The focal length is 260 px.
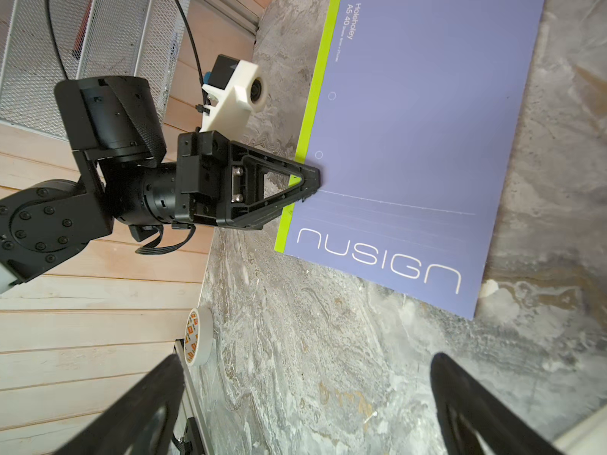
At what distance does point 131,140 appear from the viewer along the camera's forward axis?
0.682 ft

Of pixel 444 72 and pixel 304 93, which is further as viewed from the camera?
pixel 304 93

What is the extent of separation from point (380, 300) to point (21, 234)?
0.27 m

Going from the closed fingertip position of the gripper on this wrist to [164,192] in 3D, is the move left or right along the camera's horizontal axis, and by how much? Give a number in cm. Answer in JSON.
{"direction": "left", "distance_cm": 11.5}

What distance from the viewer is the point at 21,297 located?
454mm

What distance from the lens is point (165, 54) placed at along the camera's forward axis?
45.2cm

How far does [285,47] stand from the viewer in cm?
41.5

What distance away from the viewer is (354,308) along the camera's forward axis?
0.21m

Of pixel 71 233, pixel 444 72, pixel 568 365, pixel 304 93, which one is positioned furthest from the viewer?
pixel 304 93

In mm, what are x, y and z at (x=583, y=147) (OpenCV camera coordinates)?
(134, -36, 118)

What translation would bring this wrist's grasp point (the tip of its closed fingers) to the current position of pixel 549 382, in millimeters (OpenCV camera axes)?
(111, 17, 20)

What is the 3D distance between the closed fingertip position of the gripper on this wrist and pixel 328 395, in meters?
0.15

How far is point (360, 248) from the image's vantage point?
206 mm

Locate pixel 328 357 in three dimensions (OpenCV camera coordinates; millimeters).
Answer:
(23, 109, 230)

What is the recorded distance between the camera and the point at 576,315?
112 mm

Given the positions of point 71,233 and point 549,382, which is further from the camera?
point 71,233

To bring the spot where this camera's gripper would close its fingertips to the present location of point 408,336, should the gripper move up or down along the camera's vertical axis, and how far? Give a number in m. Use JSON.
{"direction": "down", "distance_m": 0.020}

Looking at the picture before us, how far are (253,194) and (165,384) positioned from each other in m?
0.15

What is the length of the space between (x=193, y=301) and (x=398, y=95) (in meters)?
0.59

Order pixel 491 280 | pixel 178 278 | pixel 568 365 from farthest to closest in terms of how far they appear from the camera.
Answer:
pixel 178 278 → pixel 491 280 → pixel 568 365

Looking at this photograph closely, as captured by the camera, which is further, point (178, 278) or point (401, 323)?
point (178, 278)

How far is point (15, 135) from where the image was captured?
1.329ft

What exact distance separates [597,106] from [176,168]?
25.1cm

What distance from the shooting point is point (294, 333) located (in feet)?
0.91

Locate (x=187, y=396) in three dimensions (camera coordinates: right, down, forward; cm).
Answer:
(-21.9, 29.8, 49.0)

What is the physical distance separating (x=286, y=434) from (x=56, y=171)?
522 millimetres

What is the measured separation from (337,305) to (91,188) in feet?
0.72
